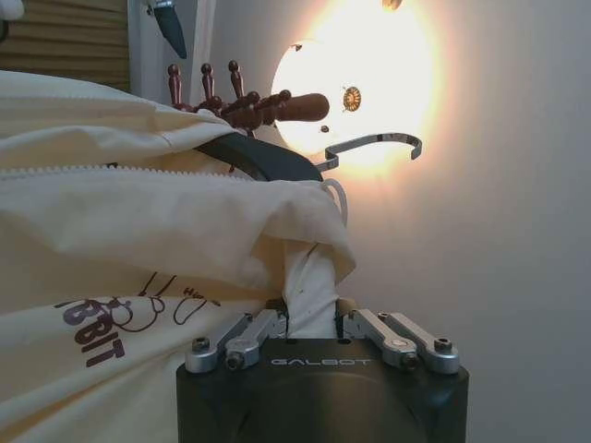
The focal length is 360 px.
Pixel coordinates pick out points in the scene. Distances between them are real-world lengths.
The spot at pixel 247,118 and the spot at pixel 306,105 are 188 mm apart.
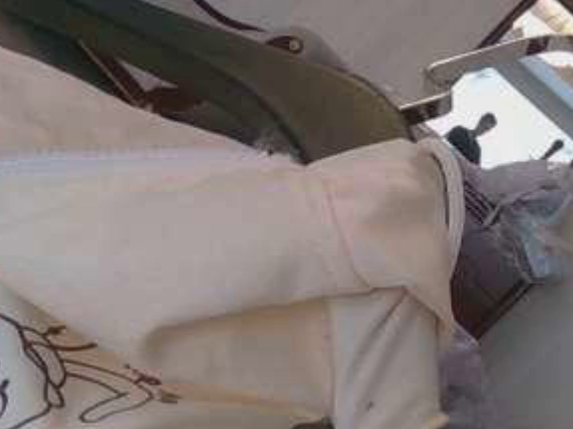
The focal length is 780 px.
The spot at pixel 270,0 and the spot at pixel 566,342 are 2106 mm apart.
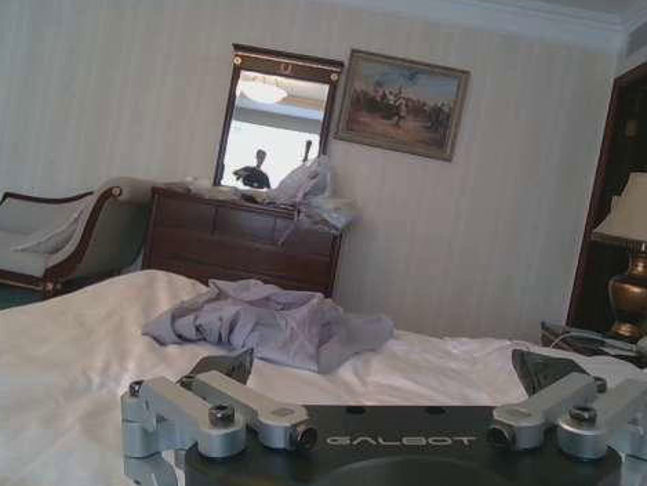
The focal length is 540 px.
The spot at pixel 232,343 and the spot at pixel 199,160 are 2723 mm apart.
